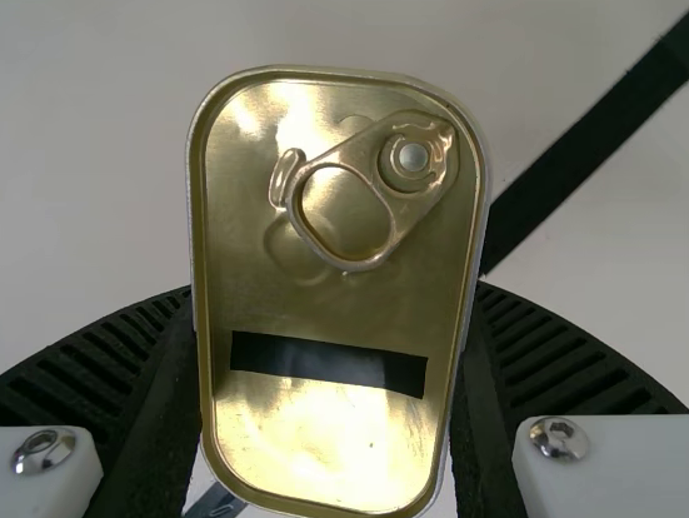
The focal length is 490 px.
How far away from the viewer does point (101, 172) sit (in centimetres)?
21.0

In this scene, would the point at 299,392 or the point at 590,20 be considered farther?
the point at 590,20

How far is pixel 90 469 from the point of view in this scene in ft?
0.211

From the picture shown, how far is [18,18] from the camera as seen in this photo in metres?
0.205

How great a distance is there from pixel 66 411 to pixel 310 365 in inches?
1.63

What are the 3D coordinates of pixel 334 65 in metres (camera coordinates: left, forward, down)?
(0.004, 0.191, -0.075)

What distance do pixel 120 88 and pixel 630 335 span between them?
23.1 centimetres

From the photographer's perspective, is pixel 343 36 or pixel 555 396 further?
pixel 343 36

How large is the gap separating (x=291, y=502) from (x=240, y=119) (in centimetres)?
7.8

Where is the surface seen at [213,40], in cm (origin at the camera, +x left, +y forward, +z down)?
(5.2, 19.6, -8.6)

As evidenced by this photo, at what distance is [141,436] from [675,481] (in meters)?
0.072

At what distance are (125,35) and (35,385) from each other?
6.61 inches

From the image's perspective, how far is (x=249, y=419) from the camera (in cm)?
10.1

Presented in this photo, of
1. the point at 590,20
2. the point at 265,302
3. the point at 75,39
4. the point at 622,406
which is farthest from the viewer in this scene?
the point at 75,39

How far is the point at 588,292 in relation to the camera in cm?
19.2

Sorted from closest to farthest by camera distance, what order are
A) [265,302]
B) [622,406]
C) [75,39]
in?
[622,406]
[265,302]
[75,39]

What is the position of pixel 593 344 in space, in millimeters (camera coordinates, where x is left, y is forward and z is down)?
(-45, 85, 15)

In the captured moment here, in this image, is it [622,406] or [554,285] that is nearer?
[622,406]

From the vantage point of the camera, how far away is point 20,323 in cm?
22.7

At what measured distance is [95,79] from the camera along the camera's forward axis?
0.671 feet

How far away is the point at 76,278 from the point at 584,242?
215 millimetres

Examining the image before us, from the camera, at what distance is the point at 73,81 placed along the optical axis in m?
0.206

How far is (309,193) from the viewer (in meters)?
0.089
